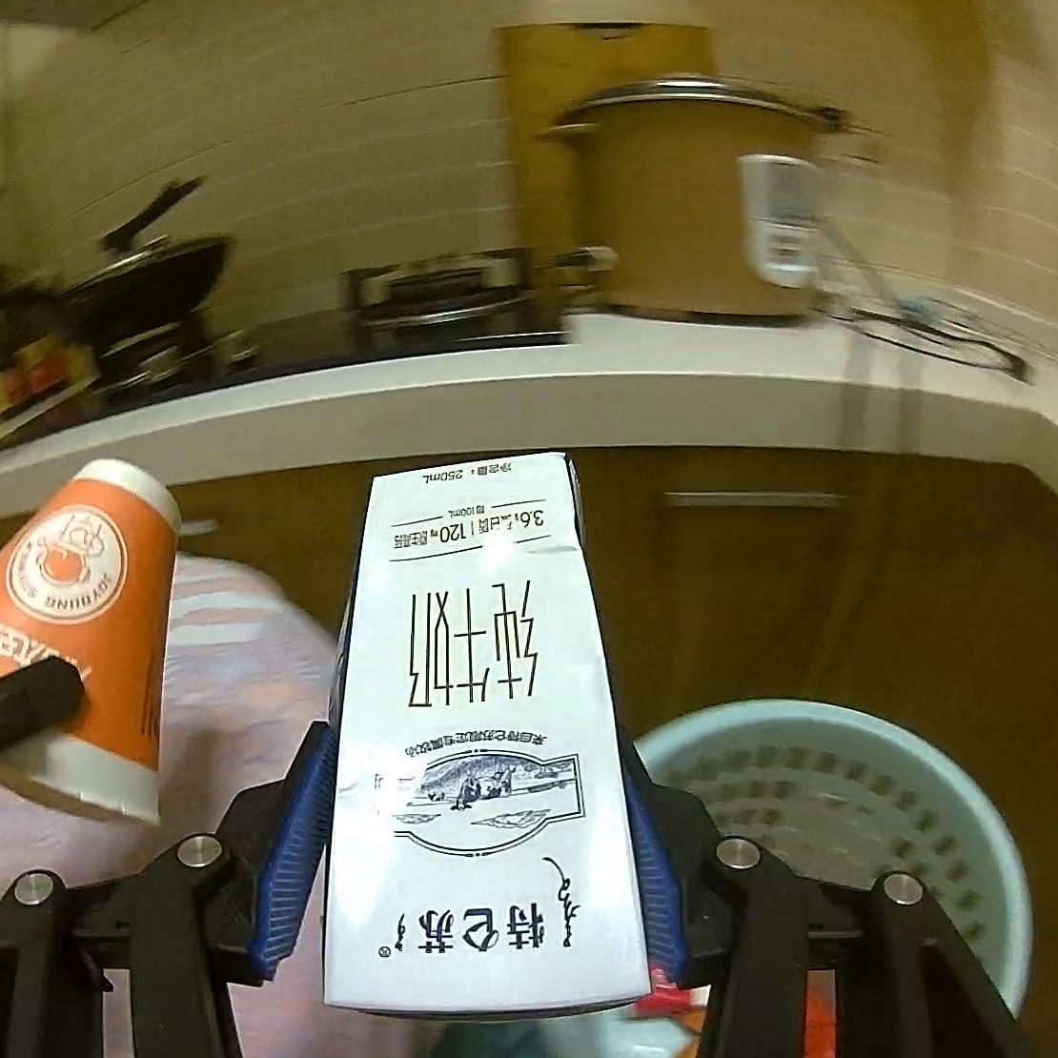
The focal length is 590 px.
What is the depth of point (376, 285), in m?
0.62
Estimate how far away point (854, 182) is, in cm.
60.6
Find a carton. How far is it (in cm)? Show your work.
Position in the image: (483, 732)
Opposite edges: (339, 742), (617, 730)
Size in the image = sqrt((617 - 339)^2 + (742 - 730)^2) = 278 px
Real size: about 5.2 cm
Distance = focal length * real size / size in the image = 590 * 5.2 / 278 = 11.0 cm
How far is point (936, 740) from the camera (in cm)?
46.8
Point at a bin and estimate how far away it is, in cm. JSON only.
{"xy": [886, 788], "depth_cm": 28.2}
